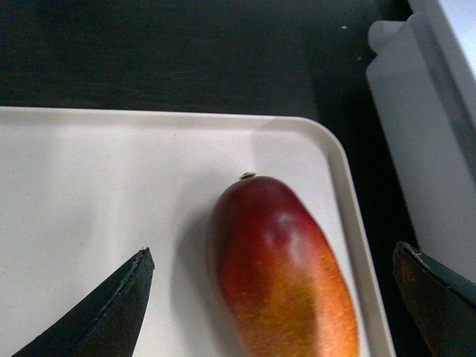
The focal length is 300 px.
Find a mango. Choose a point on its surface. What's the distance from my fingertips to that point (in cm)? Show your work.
Where the fingertips would meet: pixel (272, 252), depth ~ 10.0 cm
Mango: pixel (279, 268), depth ~ 12.6 cm
Ahead = object depth - fingertip depth = 12.6 - 10.0 = 2.6 cm
Right of the fingertips ~ 0.5 cm
Down from the fingertips ~ 1.3 cm
Distance = sqrt(ahead**2 + right**2 + down**2) = sqrt(2.6**2 + 0.5**2 + 1.3**2) = 2.9 cm
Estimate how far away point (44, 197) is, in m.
0.176
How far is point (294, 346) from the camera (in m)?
0.123
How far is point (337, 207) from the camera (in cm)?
20.4
